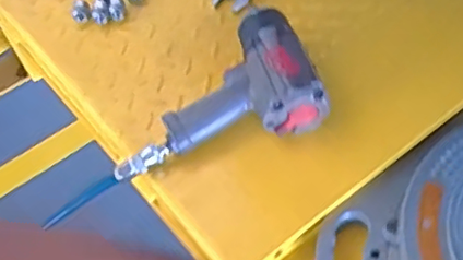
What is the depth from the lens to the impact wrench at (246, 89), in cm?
72.0
